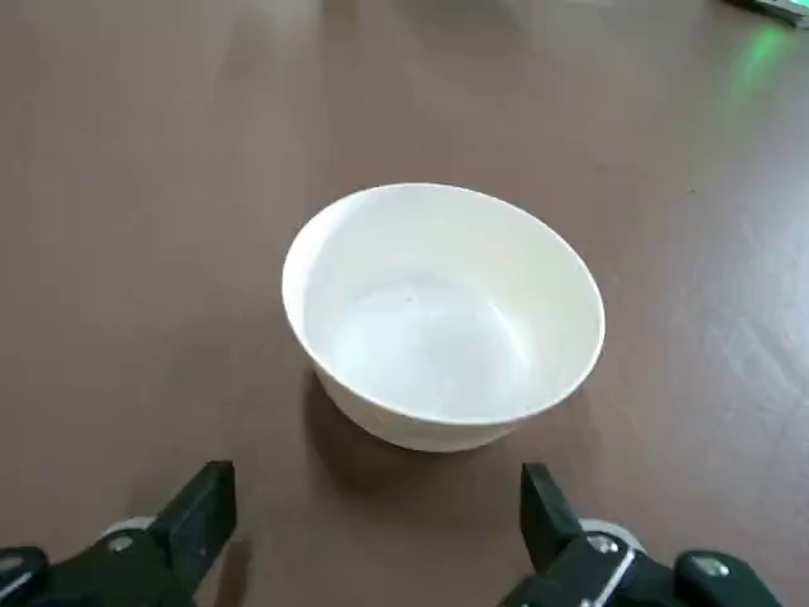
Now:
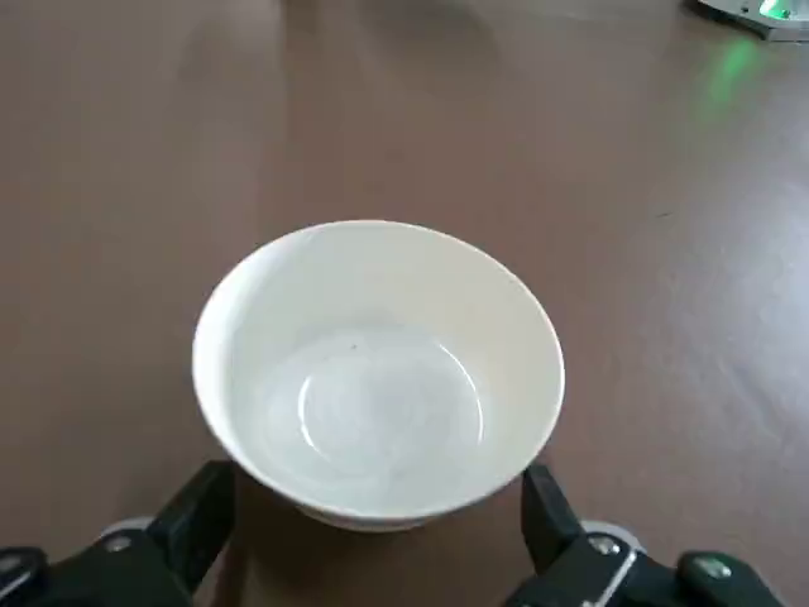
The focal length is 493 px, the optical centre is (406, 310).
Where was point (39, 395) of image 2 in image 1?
[137, 332]
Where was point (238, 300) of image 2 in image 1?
[314, 248]
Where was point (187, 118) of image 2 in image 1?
[244, 99]
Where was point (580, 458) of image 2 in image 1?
[613, 400]
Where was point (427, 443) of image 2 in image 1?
[476, 381]
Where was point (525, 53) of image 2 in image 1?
[555, 42]
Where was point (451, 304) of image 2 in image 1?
[496, 261]
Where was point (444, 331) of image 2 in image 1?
[488, 287]
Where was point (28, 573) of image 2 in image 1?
on the gripper
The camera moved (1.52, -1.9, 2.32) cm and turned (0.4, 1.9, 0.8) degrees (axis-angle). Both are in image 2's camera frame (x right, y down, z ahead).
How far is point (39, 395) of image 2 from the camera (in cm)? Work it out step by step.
Same point in image 1: (137, 332)
Lens distortion: small
With the camera's turn undone = (137, 332) rotated by (-0.4, -1.9, -0.8) degrees = (116, 340)
Disparity in x = 116 - 39 = 77 px
Pixels from centre = 116 - 406 = -290 px
Depth = (focal length × move right - pixels from centre × move ahead) / disparity = (493 × 1.52 - (-290) × 2.32) / 77 = (749.36 - (-672.8)) / 77 = 1422.16 / 77 = 18.5 cm
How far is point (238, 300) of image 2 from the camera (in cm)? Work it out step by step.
Same point in image 1: (314, 248)
Lens distortion: small
With the camera's turn undone = (314, 248) rotated by (-0.4, -1.9, -0.8) degrees = (296, 252)
Disparity in x = 296 - 238 = 58 px
Pixels from centre = 296 - 406 = -110 px
Depth = (focal length × move right - pixels from centre × move ahead) / disparity = (493 × 1.52 - (-110) × 2.32) / 58 = (749.36 - (-255.2)) / 58 = 1004.56 / 58 = 17.3 cm
